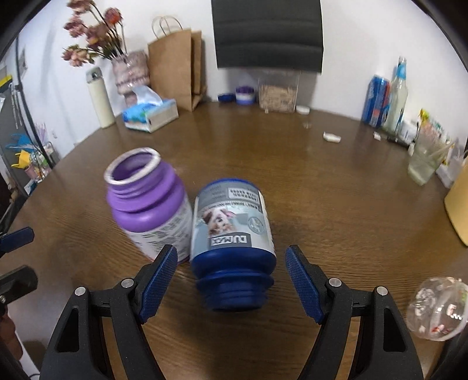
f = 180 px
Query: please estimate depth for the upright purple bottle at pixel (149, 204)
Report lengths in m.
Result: 0.111 m
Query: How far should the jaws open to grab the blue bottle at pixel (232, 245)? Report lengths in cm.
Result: 5.8 cm
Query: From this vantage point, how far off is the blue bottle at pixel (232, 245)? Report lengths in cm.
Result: 10.8 cm
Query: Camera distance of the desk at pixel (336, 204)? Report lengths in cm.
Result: 20.1 cm
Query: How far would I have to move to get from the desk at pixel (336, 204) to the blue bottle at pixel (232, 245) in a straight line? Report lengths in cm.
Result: 16.4 cm
